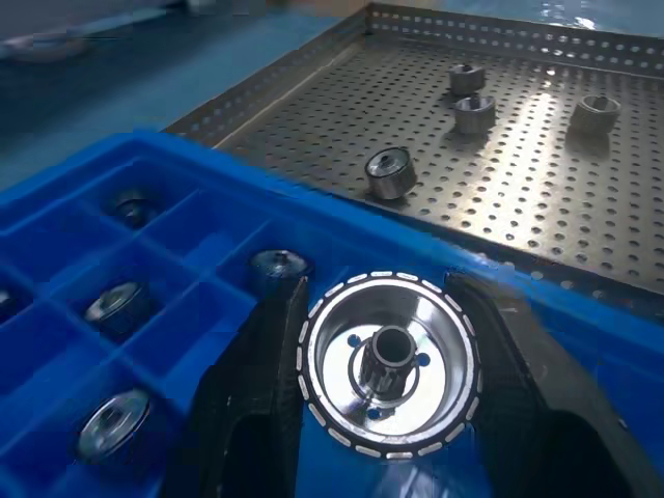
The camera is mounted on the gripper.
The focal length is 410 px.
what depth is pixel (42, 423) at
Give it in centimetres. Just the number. 15.5
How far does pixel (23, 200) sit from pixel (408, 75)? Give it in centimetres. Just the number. 40.9
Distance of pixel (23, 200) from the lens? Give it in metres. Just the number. 0.220
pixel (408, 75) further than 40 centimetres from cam yes
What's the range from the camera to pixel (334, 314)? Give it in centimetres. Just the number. 9.4
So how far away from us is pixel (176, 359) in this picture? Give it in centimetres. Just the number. 19.8
